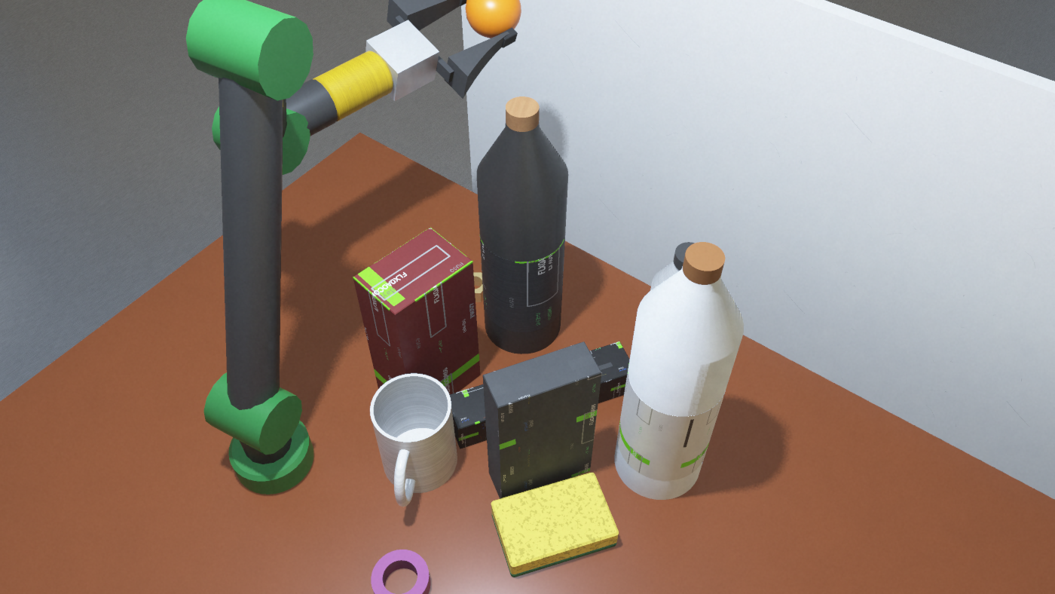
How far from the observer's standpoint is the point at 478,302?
1.035 meters

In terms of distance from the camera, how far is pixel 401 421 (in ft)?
2.951

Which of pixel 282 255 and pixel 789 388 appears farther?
pixel 282 255

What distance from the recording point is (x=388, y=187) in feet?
3.812

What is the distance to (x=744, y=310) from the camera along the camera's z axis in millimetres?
1353

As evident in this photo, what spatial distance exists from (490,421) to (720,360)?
21.6cm

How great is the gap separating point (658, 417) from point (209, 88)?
6.469 feet

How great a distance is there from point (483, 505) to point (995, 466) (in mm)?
799

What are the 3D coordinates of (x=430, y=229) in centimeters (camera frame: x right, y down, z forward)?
(-9.4, -6.5, 84.9)

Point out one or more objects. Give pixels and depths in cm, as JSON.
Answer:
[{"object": "sponge", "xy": [554, 524], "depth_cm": 82.6}, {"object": "box", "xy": [541, 419], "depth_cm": 77.7}]

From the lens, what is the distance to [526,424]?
30.41 inches

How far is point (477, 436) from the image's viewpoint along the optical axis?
90.2 centimetres

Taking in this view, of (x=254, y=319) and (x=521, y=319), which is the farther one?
(x=521, y=319)

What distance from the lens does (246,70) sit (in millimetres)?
612

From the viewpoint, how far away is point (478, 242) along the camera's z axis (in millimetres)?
1098

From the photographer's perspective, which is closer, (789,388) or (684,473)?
(684,473)

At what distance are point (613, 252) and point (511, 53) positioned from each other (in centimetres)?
36.7

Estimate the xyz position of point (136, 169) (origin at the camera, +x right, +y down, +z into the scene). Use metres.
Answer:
(-0.956, -0.311, 2.140)
